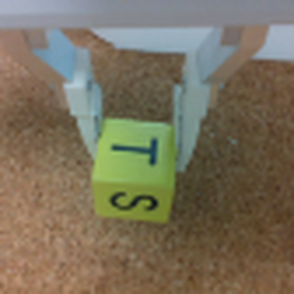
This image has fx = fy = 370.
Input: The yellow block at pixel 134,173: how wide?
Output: It's about 0.035 metres across.
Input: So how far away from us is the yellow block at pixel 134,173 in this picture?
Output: About 0.168 metres.
